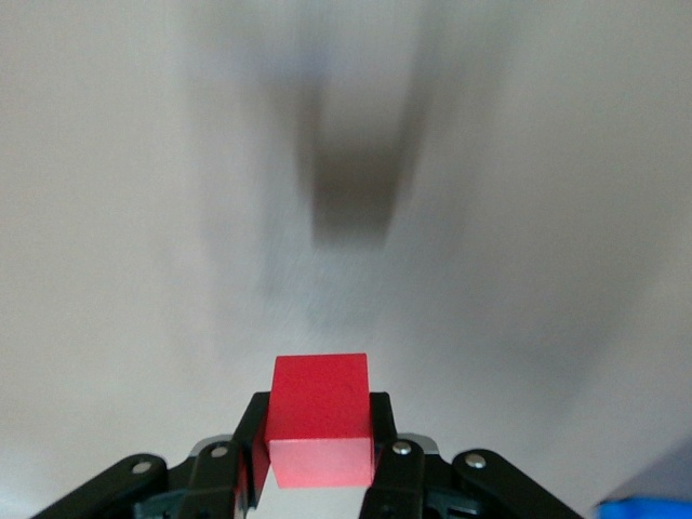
distance from camera to the red cube at (320, 420)? Measure in inches. Return JSON. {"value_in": 5.6}
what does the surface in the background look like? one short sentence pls It's a plain, pale grey-white surface with soft shadows on it.
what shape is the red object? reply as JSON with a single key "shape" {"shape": "cube"}
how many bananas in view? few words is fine None, no bananas in view.
